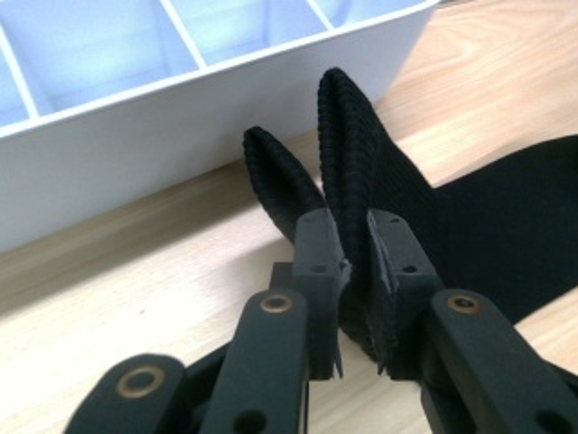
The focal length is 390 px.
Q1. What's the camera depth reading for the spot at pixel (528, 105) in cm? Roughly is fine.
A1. Approximately 26 cm.

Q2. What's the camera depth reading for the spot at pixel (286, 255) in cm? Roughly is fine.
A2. Approximately 19 cm.

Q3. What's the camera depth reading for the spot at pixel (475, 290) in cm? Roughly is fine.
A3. Approximately 19 cm.

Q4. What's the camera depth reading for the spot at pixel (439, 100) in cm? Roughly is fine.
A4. Approximately 25 cm.

